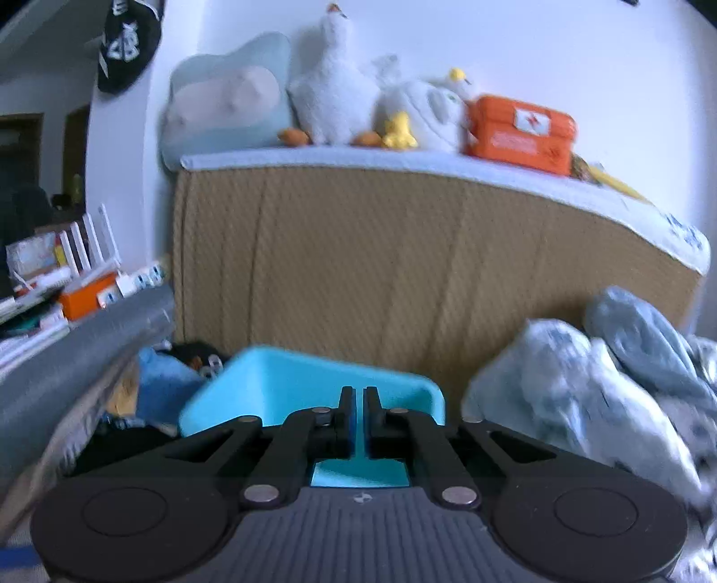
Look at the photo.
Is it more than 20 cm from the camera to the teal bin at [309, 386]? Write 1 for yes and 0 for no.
1
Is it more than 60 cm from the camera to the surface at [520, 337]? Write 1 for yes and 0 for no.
0
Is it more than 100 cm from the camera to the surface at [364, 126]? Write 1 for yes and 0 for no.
0
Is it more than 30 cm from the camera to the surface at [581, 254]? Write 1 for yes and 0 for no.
1
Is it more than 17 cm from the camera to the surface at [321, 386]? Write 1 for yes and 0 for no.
1
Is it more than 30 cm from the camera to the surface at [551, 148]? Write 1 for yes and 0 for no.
1
